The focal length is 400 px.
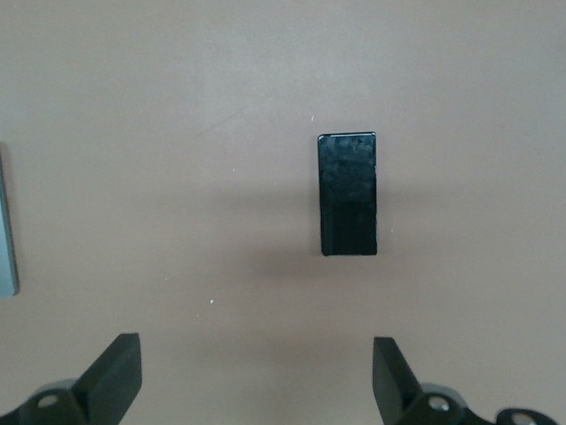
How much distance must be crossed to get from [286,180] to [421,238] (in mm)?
190

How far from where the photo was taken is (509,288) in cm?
52.0

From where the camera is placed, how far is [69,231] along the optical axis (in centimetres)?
52.7

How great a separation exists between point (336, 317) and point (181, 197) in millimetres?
261

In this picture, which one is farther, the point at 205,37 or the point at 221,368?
the point at 221,368

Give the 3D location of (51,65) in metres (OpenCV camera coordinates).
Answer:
(-0.286, -0.181, 0.482)

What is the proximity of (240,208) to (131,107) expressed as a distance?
0.609ft

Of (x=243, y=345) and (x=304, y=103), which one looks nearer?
(x=304, y=103)

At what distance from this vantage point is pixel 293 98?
0.480 meters

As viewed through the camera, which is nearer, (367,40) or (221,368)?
(367,40)

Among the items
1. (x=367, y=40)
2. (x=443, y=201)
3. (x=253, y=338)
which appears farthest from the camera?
(x=253, y=338)

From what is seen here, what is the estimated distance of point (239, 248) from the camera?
1.715ft

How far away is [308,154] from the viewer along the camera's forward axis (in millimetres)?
494

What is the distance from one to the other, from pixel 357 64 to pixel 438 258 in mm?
269

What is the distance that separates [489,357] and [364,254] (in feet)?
0.758

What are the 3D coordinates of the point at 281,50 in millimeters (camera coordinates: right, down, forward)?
(-2, -195, 469)

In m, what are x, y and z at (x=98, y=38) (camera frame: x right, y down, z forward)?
(-0.224, -0.212, 0.473)

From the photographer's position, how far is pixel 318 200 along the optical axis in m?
0.506

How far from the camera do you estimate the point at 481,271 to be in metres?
0.516

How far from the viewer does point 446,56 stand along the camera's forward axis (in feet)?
1.518

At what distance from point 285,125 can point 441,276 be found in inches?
11.18

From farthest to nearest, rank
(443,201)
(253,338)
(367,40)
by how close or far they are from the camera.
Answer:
(253,338)
(443,201)
(367,40)

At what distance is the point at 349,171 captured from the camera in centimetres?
49.1
